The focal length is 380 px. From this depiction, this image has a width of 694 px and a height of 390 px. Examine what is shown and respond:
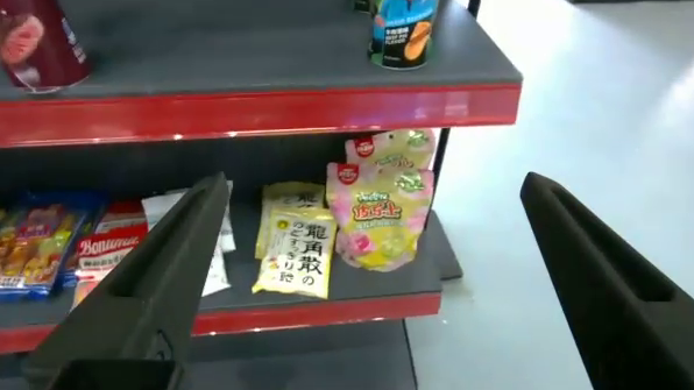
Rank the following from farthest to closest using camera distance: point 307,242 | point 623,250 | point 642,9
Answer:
point 642,9
point 307,242
point 623,250

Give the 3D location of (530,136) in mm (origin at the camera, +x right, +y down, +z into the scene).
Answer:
(914, -288, 1911)

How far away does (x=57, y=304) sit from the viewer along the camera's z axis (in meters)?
0.66

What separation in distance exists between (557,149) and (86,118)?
1.98 m

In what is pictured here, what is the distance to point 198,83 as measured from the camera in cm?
35.9

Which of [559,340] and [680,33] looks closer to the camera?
[559,340]

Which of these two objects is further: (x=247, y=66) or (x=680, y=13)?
(x=680, y=13)

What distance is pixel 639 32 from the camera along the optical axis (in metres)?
2.78

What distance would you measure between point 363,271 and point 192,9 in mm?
497

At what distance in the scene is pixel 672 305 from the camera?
2.99 inches

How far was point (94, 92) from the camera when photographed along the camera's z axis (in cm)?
34.6

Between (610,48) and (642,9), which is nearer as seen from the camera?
(610,48)

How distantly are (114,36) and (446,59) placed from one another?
37.6 centimetres

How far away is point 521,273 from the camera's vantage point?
1372mm

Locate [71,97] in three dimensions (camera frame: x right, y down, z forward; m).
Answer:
(-0.246, -0.087, 0.341)

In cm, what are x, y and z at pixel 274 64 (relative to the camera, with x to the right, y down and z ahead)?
(-7.3, -13.1, 38.9)

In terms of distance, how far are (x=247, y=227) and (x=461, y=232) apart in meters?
0.96

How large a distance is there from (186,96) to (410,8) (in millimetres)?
214

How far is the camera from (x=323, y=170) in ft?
2.79

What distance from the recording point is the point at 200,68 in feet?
1.26

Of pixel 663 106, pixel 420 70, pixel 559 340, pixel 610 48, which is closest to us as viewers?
pixel 420 70

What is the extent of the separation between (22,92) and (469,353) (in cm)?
119.9

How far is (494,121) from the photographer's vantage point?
388 millimetres
